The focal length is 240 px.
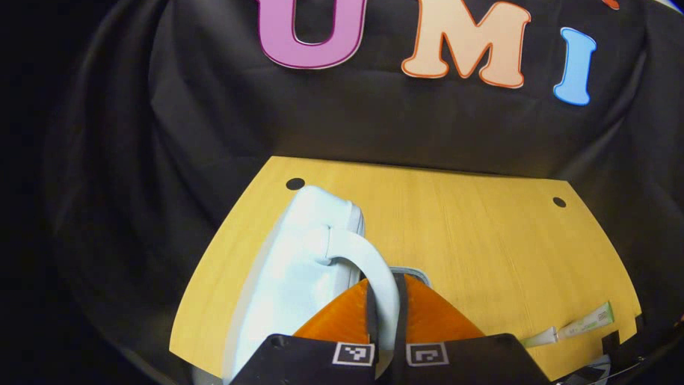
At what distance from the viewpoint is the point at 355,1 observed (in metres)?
0.360

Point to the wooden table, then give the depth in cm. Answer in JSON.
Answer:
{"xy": [481, 229], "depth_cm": 49.6}

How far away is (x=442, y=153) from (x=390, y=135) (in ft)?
0.554

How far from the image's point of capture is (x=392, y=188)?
0.636 m

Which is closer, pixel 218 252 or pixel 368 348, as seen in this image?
pixel 368 348

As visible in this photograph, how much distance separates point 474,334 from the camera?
0.070 m

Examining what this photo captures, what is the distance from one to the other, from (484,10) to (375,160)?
0.571m

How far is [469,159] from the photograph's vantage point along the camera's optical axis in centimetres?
64.1

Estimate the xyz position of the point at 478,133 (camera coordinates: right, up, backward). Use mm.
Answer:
(376, 188, -568)

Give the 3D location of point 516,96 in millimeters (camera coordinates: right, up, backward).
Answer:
(450, 294, -458)

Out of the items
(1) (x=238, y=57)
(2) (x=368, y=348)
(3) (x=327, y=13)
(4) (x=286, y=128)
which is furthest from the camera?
(4) (x=286, y=128)

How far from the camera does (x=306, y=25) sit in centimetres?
42.4

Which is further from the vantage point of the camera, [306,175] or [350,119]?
[306,175]

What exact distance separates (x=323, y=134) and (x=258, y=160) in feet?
0.901

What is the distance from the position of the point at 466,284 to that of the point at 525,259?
0.176 metres

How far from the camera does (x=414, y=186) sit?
2.089 ft

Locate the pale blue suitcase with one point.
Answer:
[288, 266]

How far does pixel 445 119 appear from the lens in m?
0.558

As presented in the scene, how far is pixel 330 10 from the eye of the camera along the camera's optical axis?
0.386 m
